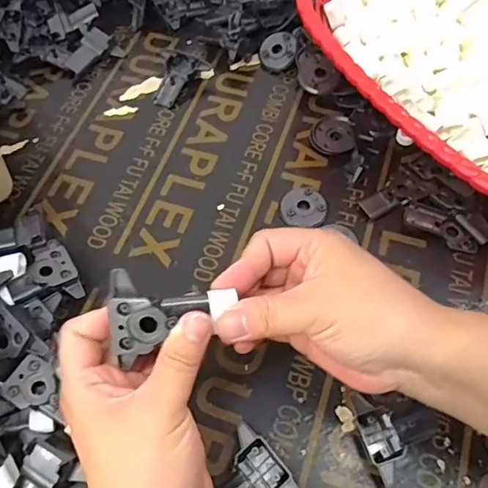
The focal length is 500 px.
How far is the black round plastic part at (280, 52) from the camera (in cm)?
52.0
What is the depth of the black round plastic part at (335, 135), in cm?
46.9
